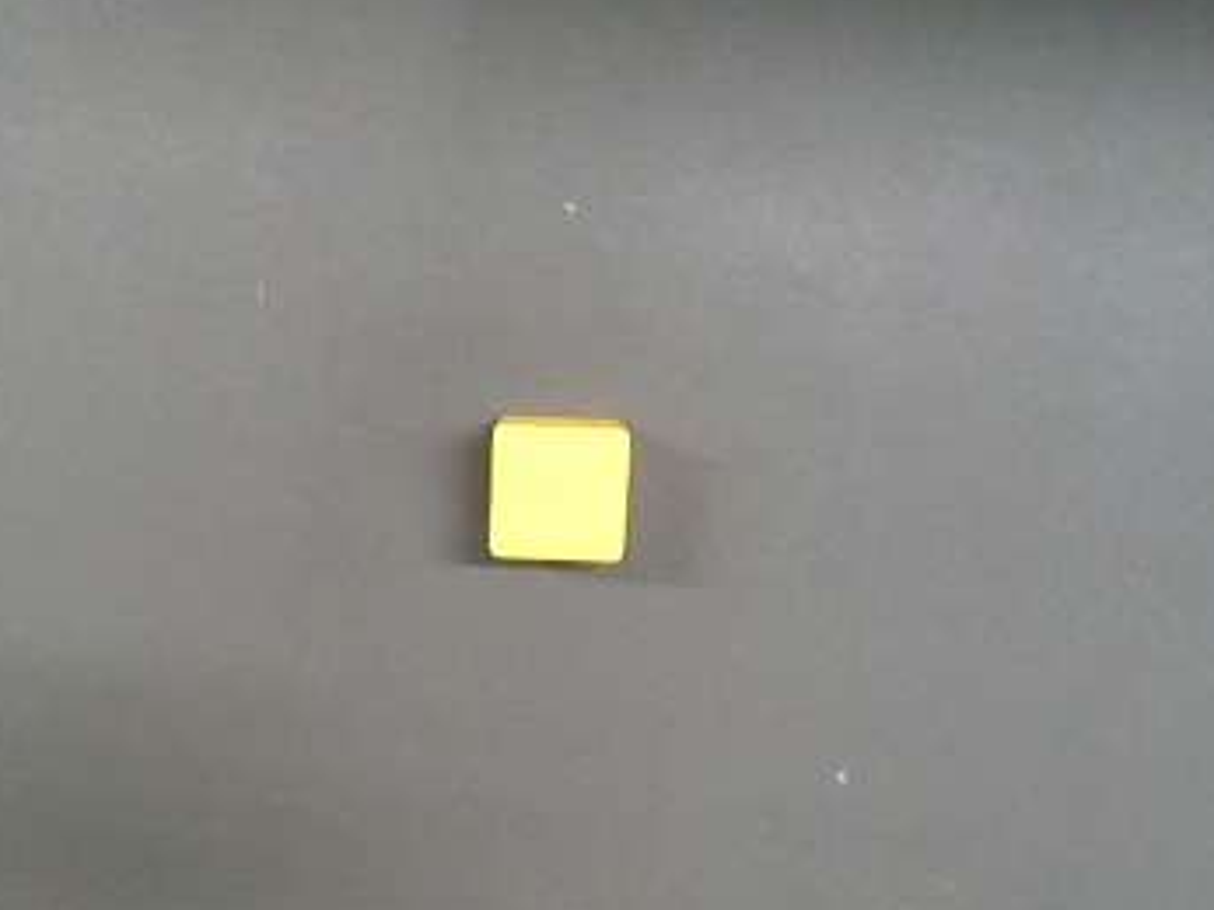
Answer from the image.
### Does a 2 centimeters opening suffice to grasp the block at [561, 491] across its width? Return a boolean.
False

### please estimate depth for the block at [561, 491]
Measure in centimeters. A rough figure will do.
Roughly 50 centimeters

